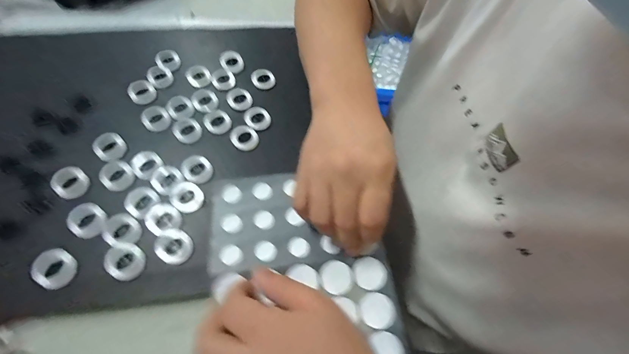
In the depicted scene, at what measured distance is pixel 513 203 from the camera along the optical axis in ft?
0.631

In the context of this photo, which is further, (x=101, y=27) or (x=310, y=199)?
(x=101, y=27)

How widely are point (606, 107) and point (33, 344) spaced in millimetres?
422

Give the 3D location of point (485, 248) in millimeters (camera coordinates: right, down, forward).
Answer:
(135, 56, 211)

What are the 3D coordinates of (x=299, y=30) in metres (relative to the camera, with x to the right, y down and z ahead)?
(-0.017, -0.164, 0.299)

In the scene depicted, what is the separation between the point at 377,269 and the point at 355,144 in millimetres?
120

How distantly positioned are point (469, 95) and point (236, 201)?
0.239m

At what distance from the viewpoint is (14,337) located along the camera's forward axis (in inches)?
8.37

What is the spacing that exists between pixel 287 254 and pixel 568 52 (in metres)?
0.248

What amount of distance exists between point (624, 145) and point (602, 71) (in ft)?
0.142

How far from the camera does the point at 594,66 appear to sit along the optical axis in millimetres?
151

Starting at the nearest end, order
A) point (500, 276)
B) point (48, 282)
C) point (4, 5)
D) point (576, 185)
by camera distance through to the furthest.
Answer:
1. point (576, 185)
2. point (500, 276)
3. point (48, 282)
4. point (4, 5)

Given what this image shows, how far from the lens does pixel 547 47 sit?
174 millimetres

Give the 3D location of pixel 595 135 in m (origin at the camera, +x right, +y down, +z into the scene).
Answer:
(0.157, -0.023, 0.149)

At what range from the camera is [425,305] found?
11.61 inches

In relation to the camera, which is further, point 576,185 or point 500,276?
point 500,276

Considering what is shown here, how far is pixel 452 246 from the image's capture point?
23.9 centimetres

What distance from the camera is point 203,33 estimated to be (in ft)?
1.257

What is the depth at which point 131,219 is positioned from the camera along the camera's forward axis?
9.92 inches

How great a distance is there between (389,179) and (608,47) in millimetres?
139

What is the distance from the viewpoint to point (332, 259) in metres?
0.249

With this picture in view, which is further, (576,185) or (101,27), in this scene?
(101,27)

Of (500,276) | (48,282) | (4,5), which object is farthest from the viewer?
(4,5)
